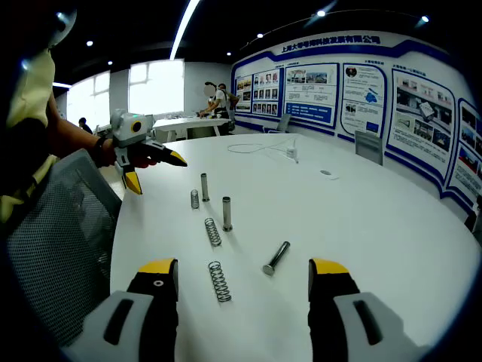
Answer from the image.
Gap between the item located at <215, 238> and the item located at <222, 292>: 3.0 centimeters
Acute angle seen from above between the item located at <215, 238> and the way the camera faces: 23 deg
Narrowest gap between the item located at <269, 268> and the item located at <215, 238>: 7.3 centimeters
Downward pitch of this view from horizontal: 26 deg
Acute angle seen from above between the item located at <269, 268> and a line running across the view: 49 deg
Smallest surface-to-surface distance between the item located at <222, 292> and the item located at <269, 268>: 4.7 centimeters
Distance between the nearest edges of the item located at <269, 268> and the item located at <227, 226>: 8.1 centimeters
